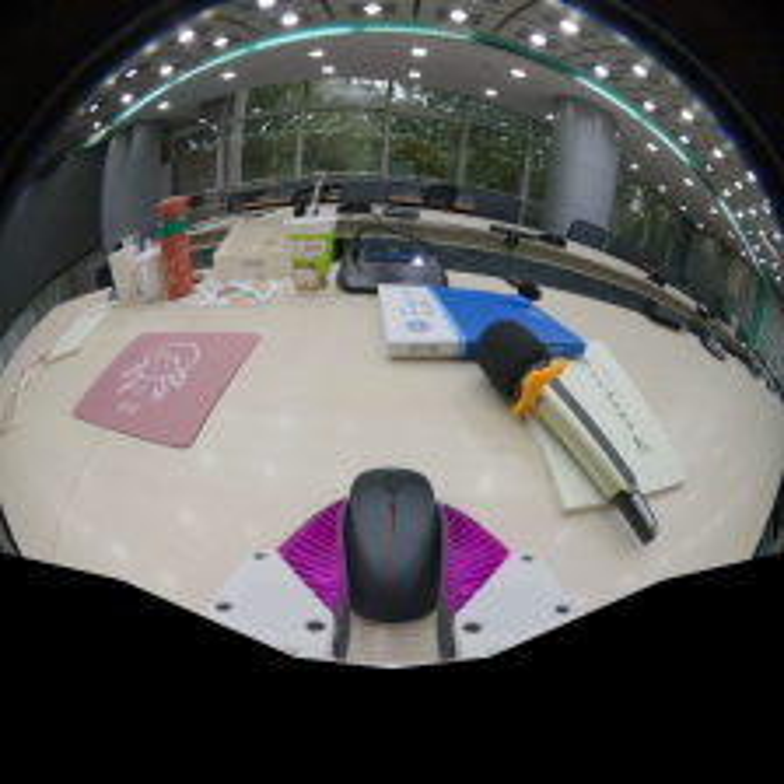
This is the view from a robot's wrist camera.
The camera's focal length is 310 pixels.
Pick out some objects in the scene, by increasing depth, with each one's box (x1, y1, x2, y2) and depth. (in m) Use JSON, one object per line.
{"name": "black conference microphone", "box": [476, 318, 658, 542], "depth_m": 0.277}
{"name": "pink mouse pad", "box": [74, 332, 259, 448], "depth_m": 0.291}
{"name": "pale green notepad", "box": [532, 343, 686, 511], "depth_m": 0.354}
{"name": "blue and white book", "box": [378, 284, 584, 357], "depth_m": 0.397}
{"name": "green snack container", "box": [284, 217, 336, 290], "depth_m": 0.435}
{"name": "red bottle", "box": [158, 196, 192, 301], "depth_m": 0.463}
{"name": "black foam microphone", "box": [508, 280, 542, 301], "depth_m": 0.487}
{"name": "beige storage box", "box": [214, 214, 290, 280], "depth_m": 0.584}

